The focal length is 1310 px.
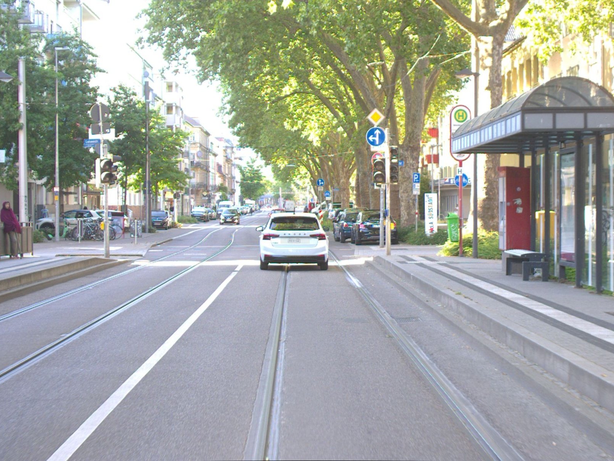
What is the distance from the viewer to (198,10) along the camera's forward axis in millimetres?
50713

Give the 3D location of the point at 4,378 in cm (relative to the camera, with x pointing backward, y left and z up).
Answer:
(-1210, 278, -135)

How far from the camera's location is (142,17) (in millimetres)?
62230

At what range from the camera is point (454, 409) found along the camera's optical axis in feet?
32.8

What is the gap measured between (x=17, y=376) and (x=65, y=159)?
179ft

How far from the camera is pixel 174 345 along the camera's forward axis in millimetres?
14410

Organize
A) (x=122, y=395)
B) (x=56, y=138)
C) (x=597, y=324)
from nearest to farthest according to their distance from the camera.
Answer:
(x=122, y=395) → (x=597, y=324) → (x=56, y=138)

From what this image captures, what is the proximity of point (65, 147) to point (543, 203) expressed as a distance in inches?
1821

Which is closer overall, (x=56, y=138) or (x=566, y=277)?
(x=566, y=277)

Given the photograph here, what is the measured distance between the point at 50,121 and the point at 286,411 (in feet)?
162

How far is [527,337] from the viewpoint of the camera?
12281 millimetres

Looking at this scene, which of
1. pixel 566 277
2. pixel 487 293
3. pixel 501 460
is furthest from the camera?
pixel 566 277

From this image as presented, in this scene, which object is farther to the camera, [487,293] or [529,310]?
[487,293]

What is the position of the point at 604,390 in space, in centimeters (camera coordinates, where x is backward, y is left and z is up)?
(-920, -208, -111)

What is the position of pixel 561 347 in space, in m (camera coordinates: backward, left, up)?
(-11.36, -2.20, -1.00)

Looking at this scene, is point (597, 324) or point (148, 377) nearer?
point (148, 377)

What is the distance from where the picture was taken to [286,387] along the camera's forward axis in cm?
1162

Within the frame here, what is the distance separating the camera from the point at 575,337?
12185 millimetres

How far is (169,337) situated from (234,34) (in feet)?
137

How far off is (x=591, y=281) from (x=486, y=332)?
589cm

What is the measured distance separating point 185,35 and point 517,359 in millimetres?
46972

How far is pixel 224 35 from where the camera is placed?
49.9 metres

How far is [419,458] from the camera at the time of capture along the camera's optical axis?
8.11 metres
